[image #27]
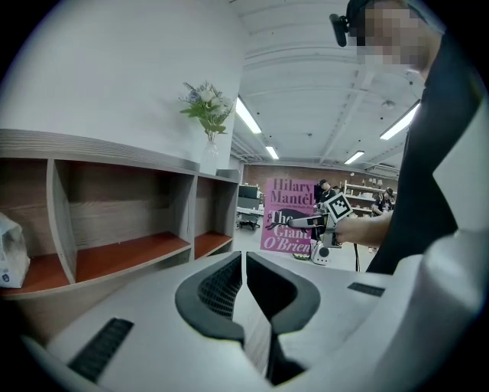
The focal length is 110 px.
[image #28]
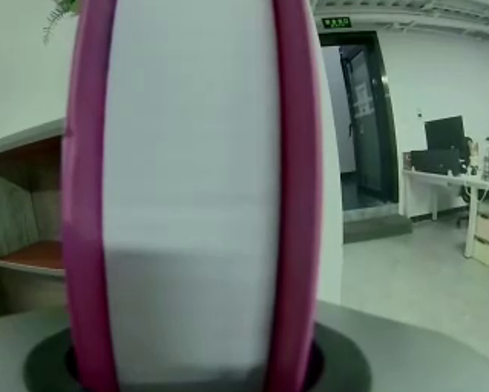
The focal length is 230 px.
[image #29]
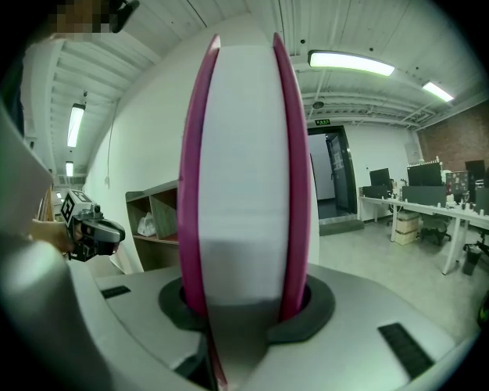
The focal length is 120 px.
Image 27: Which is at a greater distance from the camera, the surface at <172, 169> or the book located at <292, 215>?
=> The book located at <292, 215>
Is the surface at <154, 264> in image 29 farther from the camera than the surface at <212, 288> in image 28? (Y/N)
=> Y
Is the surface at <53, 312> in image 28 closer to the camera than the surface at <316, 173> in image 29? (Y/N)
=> Y
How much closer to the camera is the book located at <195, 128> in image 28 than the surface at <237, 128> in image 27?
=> 276 centimeters
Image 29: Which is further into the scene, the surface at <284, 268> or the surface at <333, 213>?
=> The surface at <333, 213>
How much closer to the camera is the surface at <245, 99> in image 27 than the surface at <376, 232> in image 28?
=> 117 centimeters
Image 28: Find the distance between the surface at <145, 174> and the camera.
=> About 5 centimeters
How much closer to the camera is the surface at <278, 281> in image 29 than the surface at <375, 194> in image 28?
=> 319 centimeters
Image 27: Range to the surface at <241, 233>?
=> About 309 centimeters
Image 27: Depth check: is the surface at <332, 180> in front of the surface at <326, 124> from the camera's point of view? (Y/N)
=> N
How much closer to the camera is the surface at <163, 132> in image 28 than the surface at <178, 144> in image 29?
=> 49 centimeters
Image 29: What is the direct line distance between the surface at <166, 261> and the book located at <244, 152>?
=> About 88 centimeters
